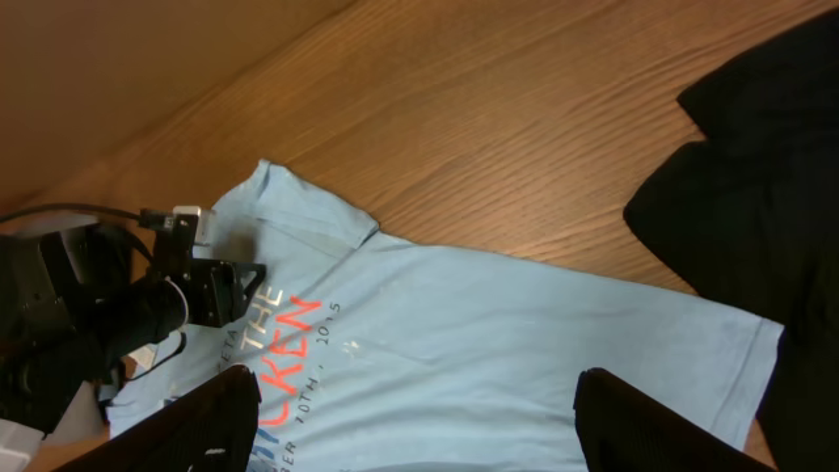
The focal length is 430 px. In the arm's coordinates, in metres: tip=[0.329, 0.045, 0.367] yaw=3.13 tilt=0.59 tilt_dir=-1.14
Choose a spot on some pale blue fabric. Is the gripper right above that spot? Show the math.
Pale blue fabric: at (469, 329)
Where the gripper would land: (514, 300)
Gap right in the image ~ -0.049 m
Gap up in the image ~ -0.033 m
Image right, in the arm's axes = (cos(yaw), sin(yaw)) = (cos(3.13), sin(3.13)) = (-1.000, 0.012)
Image up, in the arm's axes = (-sin(yaw), cos(yaw)) = (-0.012, -1.000)
Move = gap right * image right + gap up * image up = -0.049 * (-1.000, 0.012) + (-0.033) * (-0.012, -1.000) = (0.049, 0.032) m
Target = tip + move = (0.329, 0.045) + (0.049, 0.032) = (0.378, 0.077) m
Length of the move = sqrt(0.049**2 + 0.032**2) = 0.059 m
Lined up (within 0.02 m)? 0.059 >= 0.02, so no
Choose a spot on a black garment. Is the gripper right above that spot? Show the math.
Black garment: at (732, 211)
Where the gripper would land: (514, 300)
Gap right in the image ~ 0.203 m
Gap up in the image ~ 0.086 m
Image right, in the arm's axes = (cos(yaw), sin(yaw)) = (cos(3.13), sin(3.13)) = (-1.000, 0.012)
Image up, in the arm's axes = (-sin(yaw), cos(yaw)) = (-0.012, -1.000)
Move = gap right * image right + gap up * image up = 0.203 * (-1.000, 0.012) + 0.086 * (-0.012, -1.000) = (-0.204, -0.084) m
Target = tip + move = (0.329, 0.045) + (-0.204, -0.084) = (0.125, -0.039) m
Length of the move = sqrt((-0.204)**2 + (-0.084)**2) = 0.221 m
Lined up (within 0.02 m)? 0.221 >= 0.02, so no
